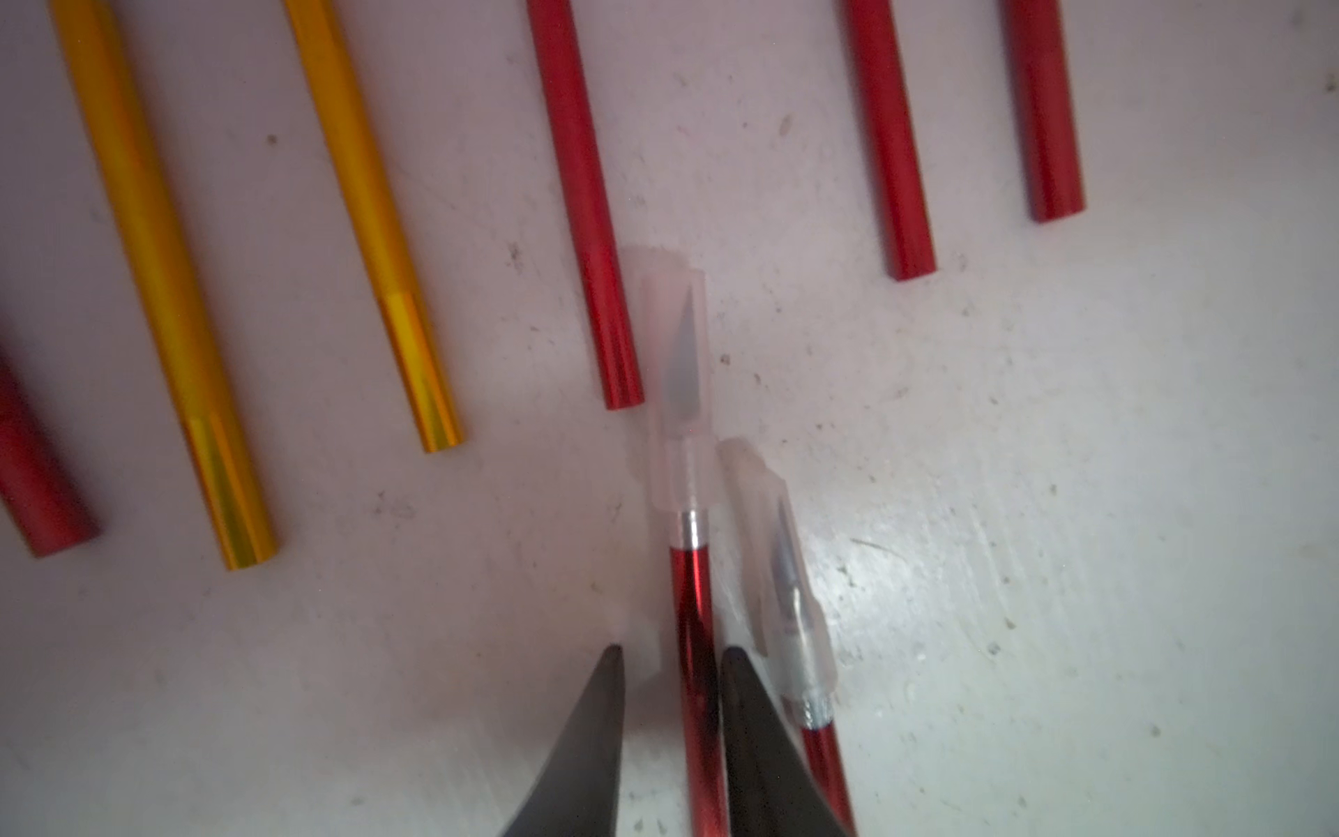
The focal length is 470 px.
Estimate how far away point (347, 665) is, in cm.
9.4
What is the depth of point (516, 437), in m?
0.091
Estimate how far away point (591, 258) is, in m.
0.085
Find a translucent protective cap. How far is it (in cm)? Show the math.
Pixel: (685, 466)
Edge pixels: (647, 389), (709, 386)
Size in pixels = sqrt((709 - 647)**2 + (389 - 386)**2) = 62 px
Real size ~ 1.2 cm
Depth = focal length * real size / size in pixels = 470 * 1.2 / 62 = 9.1 cm
